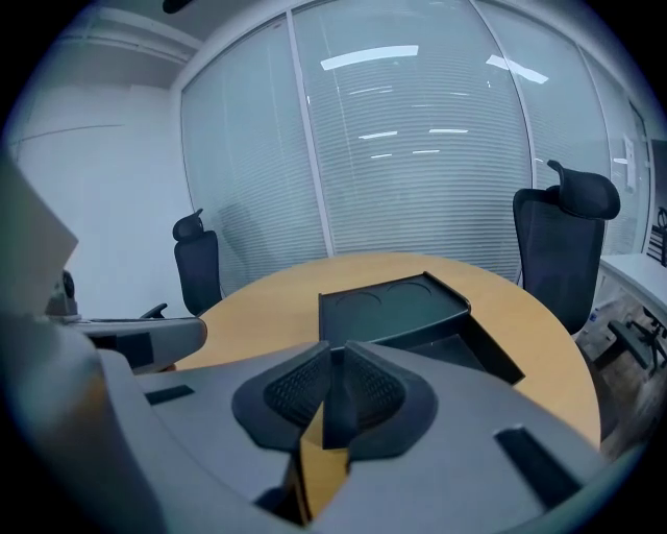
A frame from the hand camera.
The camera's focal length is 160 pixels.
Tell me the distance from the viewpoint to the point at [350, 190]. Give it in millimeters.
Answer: 666 millimeters
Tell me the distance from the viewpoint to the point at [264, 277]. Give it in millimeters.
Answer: 639 millimeters
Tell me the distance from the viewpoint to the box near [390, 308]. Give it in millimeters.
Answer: 244 millimeters
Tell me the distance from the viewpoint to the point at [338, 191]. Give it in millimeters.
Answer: 680 millimeters
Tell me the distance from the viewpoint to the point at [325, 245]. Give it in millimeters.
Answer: 790 millimeters
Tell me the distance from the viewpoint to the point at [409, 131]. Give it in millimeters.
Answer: 509 millimeters
